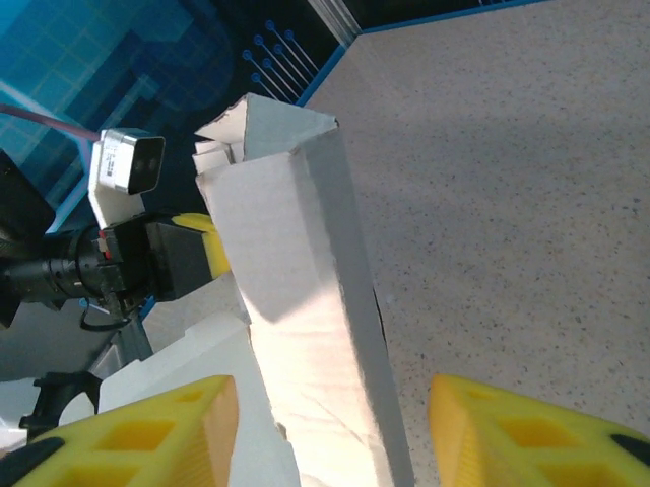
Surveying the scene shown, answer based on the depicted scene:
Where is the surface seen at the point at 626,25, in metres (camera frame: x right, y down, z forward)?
(0.299, -0.222, 0.394)

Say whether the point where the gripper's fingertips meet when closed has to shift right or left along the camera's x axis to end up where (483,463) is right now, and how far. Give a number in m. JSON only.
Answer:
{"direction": "right", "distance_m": 0.023}

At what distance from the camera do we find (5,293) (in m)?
0.31

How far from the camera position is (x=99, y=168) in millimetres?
274

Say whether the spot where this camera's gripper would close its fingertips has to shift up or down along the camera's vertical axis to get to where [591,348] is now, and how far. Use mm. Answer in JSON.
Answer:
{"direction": "down", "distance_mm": 35}

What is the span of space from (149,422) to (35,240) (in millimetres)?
289

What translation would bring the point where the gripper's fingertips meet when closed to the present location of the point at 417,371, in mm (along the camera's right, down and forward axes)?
(78, 73, 250)

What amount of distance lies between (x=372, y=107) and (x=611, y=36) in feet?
1.02

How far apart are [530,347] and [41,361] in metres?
0.81

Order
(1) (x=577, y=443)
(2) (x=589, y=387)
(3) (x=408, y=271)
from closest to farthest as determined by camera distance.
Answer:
(1) (x=577, y=443) < (2) (x=589, y=387) < (3) (x=408, y=271)

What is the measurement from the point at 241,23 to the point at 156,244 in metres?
0.60

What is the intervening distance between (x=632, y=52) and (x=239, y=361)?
450mm

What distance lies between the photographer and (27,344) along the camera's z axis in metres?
0.70

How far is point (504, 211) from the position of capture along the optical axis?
371mm

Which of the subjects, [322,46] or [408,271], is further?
[322,46]

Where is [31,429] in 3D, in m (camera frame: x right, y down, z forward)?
(-0.306, 0.189, 0.409)

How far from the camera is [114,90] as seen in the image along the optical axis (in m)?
0.66

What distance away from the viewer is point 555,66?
42.4 centimetres

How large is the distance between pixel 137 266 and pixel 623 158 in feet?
1.29

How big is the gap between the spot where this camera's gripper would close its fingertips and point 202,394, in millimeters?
30

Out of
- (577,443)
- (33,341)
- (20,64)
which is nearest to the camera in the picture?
(577,443)

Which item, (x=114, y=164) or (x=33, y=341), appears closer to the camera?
(x=114, y=164)

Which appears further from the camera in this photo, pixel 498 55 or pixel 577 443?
pixel 498 55

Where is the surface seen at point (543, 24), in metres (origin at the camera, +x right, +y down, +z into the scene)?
(0.259, -0.266, 0.469)

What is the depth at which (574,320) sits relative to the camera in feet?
0.94

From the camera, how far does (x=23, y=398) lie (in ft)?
1.39

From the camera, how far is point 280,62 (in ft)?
2.60
